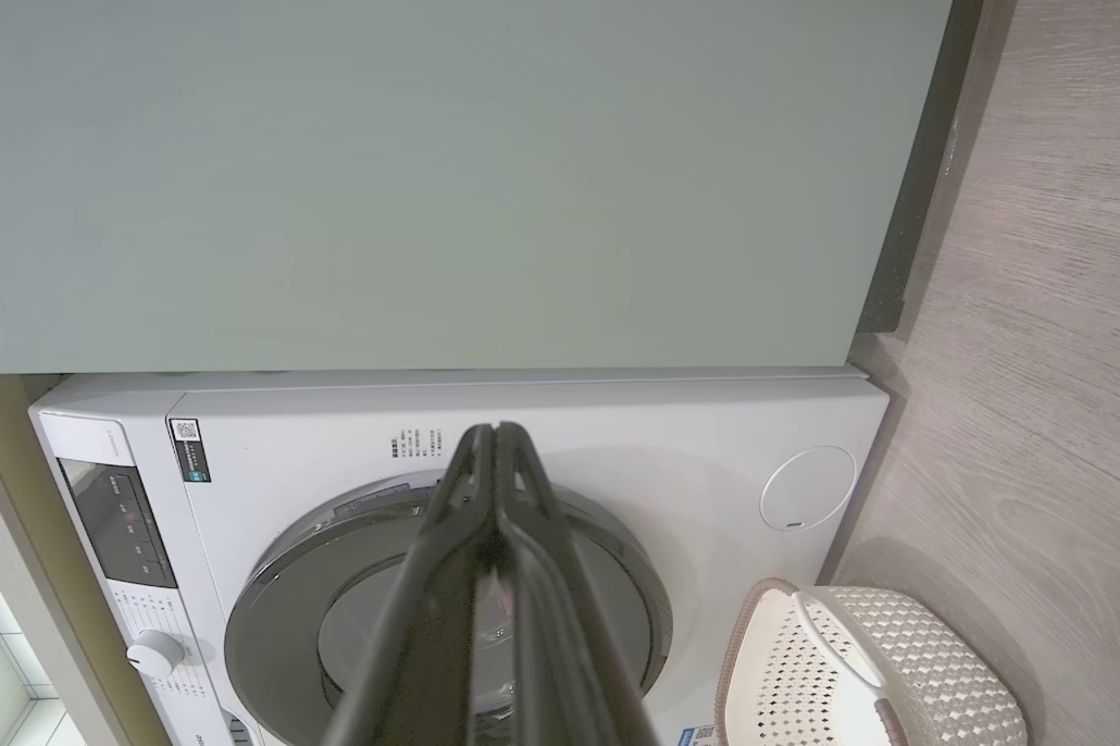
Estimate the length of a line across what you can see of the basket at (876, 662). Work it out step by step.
True size ≈ 25.7 cm
Opposite edges: (725, 662), (982, 662)
Size in the image = 982 - 725 = 257 px
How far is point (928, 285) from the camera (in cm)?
54.5
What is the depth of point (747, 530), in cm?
61.1
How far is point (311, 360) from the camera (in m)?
0.480
